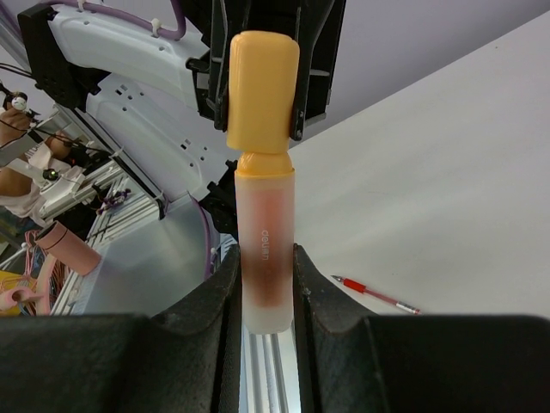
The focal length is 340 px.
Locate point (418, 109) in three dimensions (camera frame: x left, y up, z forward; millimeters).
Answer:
(-274, 184, 629)

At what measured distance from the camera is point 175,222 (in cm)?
78.0

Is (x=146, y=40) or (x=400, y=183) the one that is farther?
(x=400, y=183)

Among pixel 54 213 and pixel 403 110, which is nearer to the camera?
pixel 403 110

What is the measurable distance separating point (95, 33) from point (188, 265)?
41.5 centimetres

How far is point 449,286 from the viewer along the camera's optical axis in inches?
14.54

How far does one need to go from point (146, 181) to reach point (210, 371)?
0.800m

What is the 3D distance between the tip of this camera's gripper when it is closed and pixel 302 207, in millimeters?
448

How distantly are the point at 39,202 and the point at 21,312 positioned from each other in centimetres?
44.3

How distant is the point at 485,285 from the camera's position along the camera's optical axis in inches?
13.87

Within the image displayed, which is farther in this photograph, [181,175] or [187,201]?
[187,201]

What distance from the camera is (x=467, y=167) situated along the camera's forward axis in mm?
476

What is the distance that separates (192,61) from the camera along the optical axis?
304 mm

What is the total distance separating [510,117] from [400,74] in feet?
0.994

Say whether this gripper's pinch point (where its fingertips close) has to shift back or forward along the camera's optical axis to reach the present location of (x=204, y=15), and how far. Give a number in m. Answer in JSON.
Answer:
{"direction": "forward", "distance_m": 0.120}

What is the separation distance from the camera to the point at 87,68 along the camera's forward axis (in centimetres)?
40.1

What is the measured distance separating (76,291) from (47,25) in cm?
62.6

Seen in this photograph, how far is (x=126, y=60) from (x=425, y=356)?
38.8cm

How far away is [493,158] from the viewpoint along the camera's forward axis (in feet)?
1.519

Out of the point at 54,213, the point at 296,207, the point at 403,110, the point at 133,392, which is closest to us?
the point at 133,392

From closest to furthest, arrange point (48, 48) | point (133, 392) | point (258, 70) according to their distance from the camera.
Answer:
1. point (133, 392)
2. point (258, 70)
3. point (48, 48)

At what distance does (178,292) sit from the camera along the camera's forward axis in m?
0.596

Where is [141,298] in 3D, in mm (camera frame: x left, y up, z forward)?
(251, -174, 635)

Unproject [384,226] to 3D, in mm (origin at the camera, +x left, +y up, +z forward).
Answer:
(-157, -27, 474)

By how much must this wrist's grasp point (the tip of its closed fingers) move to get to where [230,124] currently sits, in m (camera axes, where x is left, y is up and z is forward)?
(0.014, 0.051, -0.026)

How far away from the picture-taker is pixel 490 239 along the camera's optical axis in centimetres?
38.5

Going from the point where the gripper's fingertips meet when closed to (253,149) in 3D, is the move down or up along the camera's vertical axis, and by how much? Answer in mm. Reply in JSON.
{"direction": "up", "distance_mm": 42}
